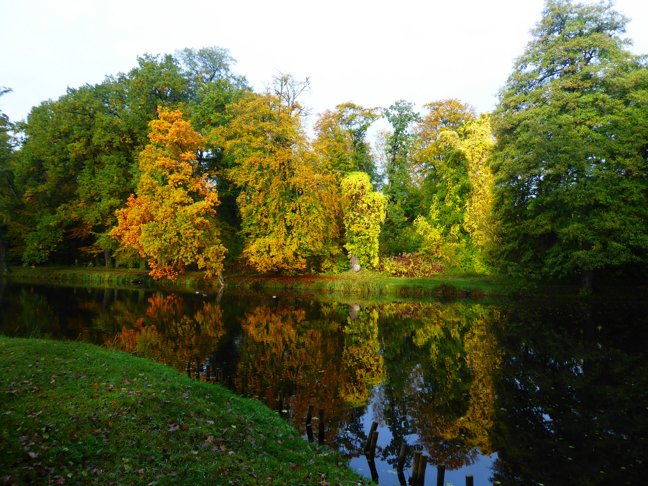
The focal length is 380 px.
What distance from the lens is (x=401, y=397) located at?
9.45 m

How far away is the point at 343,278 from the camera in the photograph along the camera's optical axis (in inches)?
1093

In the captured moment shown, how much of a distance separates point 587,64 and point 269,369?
24301mm

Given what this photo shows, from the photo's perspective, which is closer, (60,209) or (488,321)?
(488,321)

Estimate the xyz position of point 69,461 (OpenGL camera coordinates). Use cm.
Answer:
(-291, -251, -438)

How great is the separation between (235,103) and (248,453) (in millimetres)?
29506

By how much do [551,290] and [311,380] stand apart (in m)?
19.6

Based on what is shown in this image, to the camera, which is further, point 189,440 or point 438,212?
point 438,212

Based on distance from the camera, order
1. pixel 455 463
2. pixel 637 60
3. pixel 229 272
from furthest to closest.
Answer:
pixel 229 272, pixel 637 60, pixel 455 463

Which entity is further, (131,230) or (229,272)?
(229,272)

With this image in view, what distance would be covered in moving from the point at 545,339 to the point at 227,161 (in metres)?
27.0

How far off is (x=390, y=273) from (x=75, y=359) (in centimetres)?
2264

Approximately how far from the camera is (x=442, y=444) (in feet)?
23.7

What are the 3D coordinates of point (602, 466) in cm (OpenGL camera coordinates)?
(468, -375, -641)

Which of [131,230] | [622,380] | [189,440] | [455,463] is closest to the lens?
[189,440]

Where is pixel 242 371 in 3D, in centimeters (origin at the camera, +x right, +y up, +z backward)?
(-235, -370, -1103)

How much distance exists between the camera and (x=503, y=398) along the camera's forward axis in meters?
9.30

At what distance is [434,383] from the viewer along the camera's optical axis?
410 inches

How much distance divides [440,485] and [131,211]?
27.5 metres

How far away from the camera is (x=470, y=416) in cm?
830

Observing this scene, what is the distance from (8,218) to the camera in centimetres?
3600

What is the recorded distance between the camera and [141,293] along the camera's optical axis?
2838cm

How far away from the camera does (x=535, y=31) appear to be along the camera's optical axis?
908 inches
